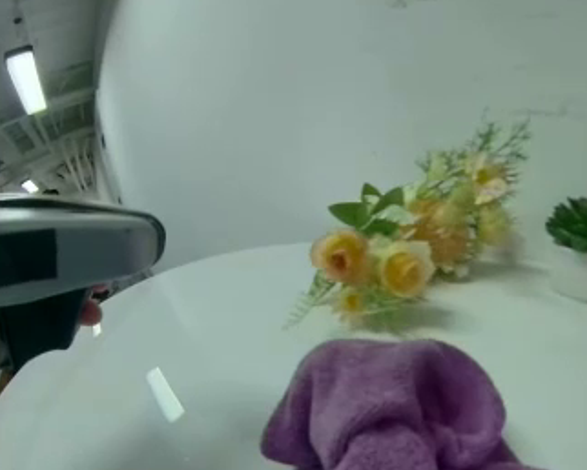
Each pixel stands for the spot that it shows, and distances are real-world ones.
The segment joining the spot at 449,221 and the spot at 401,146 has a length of 6.4 inches.
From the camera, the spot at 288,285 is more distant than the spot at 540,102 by 5.1 inches.
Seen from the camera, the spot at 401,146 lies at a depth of 13.9 inches.
